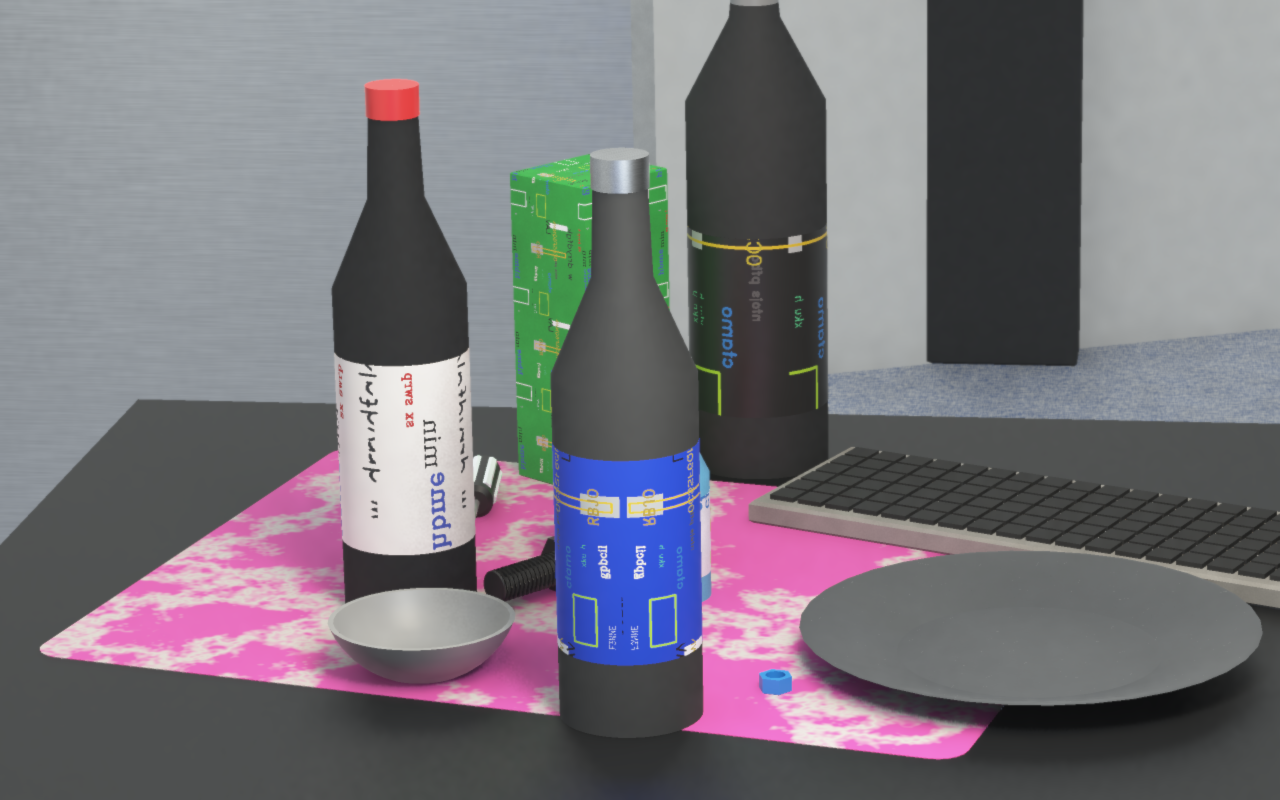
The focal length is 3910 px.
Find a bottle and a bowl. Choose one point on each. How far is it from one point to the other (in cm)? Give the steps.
Bottle: at (626, 483), depth ~ 198.6 cm
Bowl: at (422, 632), depth ~ 216.1 cm
Gap across the image ~ 14.2 cm
Depth gap = 216.1 - 198.6 = 17.5 cm
Straight-line distance = sqrt(gap across the image**2 + depth gap**2) = sqrt(14.2**2 + 17.5**2) = 22.5 cm
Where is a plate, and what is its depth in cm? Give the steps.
Location: (1030, 628)
Opposite edges: (799, 629), (1261, 629)
Size in the image = 1261 - 799 = 462 px
Actual size ~ 24.9 cm
Depth = focal length * actual size / size in the image = 3910 * 24.9 / 462 = 210.7 cm
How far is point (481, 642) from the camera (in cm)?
208.7
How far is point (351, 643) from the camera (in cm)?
208.9
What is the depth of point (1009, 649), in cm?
213.0
